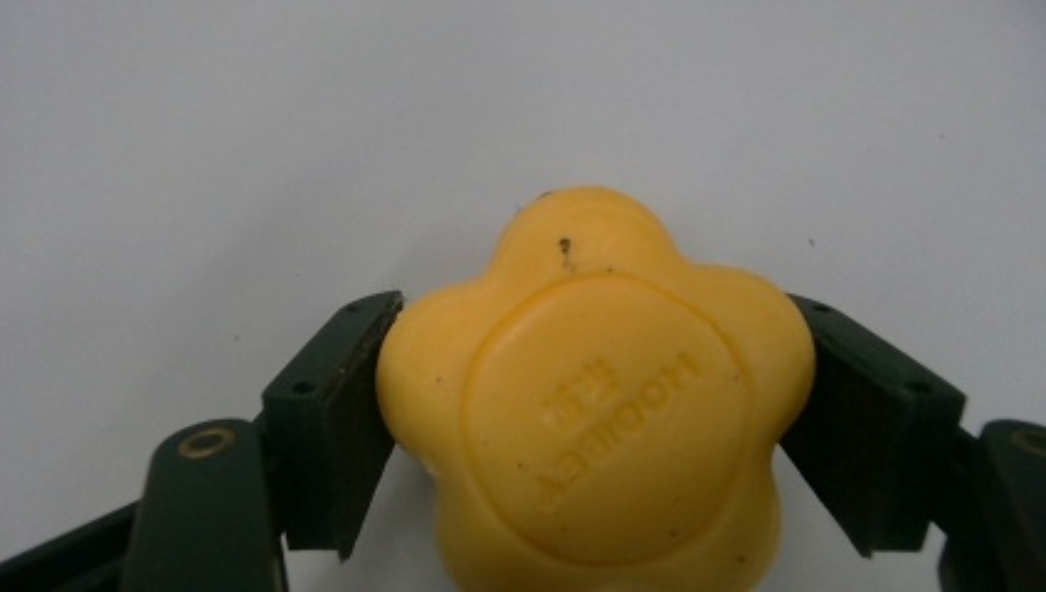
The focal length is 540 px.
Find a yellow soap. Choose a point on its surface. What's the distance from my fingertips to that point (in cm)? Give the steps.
Where the fingertips would meet: pixel (571, 326), depth ≈ 11.2 cm
Yellow soap: pixel (598, 376), depth ≈ 6.5 cm
Ahead = object depth - fingertip depth = 6.5 - 11.2 = -4.7 cm
Right of the fingertips ≈ -0.1 cm
Down from the fingertips ≈ 0.3 cm
Straight-line distance = √(ahead² + right² + down²) = √((-4.7)² + (-0.1)² + 0.3²) = 4.7 cm
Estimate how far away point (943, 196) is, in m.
0.123
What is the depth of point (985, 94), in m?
0.131
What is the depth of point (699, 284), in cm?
6.9
